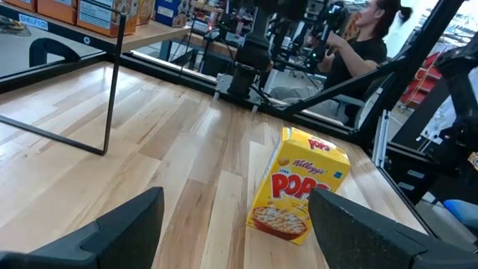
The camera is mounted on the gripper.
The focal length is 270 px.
<question>Please give the horizontal and the vertical move that line up the jaws with the orange box seen at (64,12). [centimetres] Digits only. Use signs: + is right and up.</question>
<answer>(-18.1, 10.1)</answer>
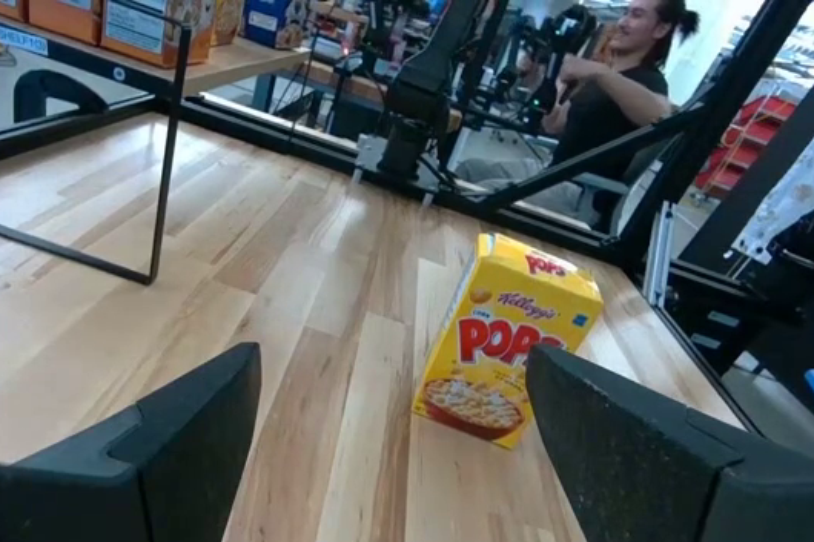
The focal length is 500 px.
<question>Please give the horizontal and the vertical move that line up the jaws with the orange box seen at (66,23). [centimetres] Digits only. Positive means right and up.</question>
<answer>(-18.8, 10.1)</answer>
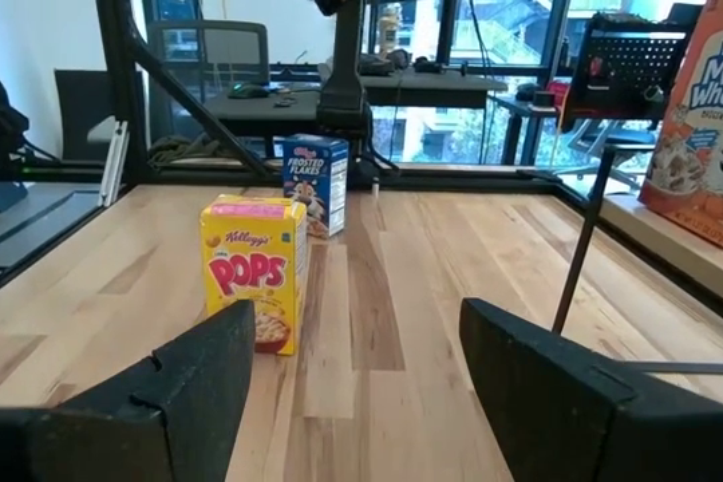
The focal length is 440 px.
<question>Please give the horizontal and the vertical move that line up the jaws with the orange box seen at (692,186). [centimetres] Digits only. Positive means right and up.</question>
<answer>(19.1, 0.1)</answer>
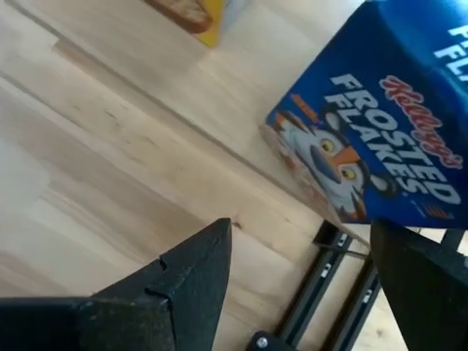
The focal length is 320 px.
<question>Please give the horizontal and the vertical move that line up the jaws with the blue cereal box seen at (421,128). [centimetres] Digits only. Count right and up as positive.</question>
<answer>(3.0, 3.7)</answer>
